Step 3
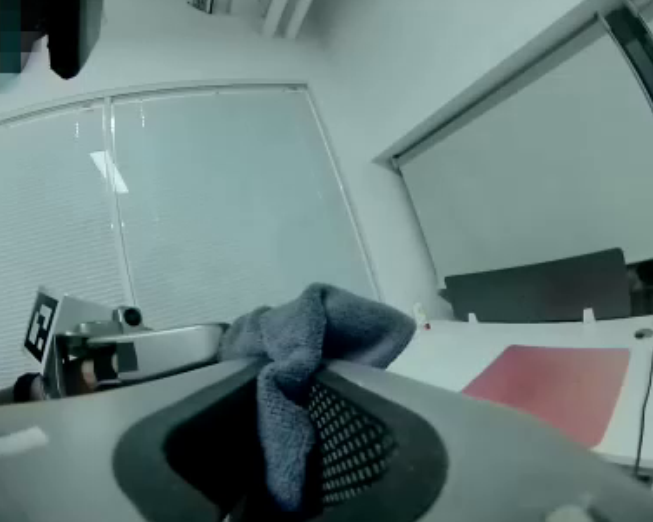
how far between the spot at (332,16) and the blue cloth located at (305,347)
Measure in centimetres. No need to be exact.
176 centimetres
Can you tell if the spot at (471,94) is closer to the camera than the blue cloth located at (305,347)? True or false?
False
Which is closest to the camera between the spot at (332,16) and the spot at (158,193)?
The spot at (158,193)
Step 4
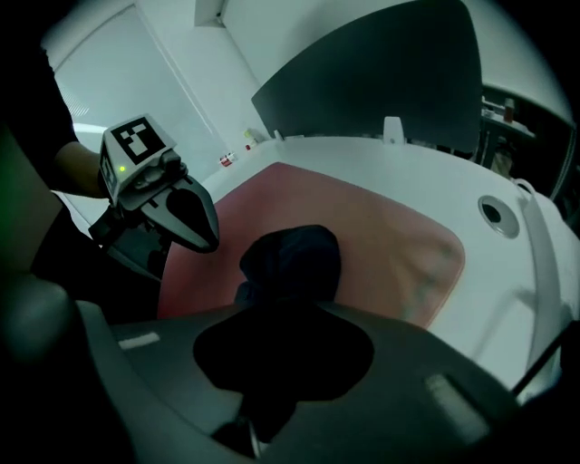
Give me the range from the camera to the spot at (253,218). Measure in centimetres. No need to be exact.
23 centimetres
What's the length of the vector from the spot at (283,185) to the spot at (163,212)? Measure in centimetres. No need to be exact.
20 centimetres
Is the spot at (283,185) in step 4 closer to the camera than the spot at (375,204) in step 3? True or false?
True
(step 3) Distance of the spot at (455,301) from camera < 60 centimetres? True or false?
False
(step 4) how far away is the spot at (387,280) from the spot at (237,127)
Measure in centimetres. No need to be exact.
94 centimetres
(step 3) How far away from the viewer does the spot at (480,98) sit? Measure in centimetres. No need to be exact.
86 centimetres
